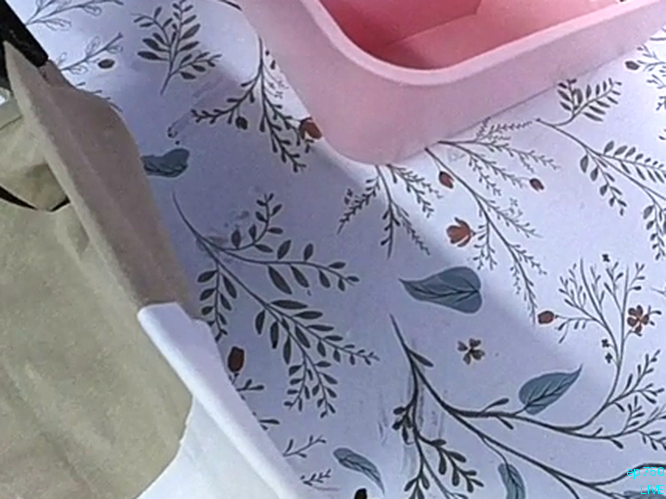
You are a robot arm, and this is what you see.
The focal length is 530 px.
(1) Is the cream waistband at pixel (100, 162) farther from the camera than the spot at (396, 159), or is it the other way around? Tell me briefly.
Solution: My answer is the spot at (396, 159).
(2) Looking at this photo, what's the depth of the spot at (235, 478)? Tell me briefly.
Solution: I'd say 18.2 cm.
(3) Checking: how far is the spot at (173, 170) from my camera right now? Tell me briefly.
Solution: That's 21.4 cm.
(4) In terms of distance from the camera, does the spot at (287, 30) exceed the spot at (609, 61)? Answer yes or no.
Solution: No
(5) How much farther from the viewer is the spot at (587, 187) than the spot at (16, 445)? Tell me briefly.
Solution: I'd say 6.3 cm.
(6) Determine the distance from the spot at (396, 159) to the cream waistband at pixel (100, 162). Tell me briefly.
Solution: My estimate is 12.3 cm.
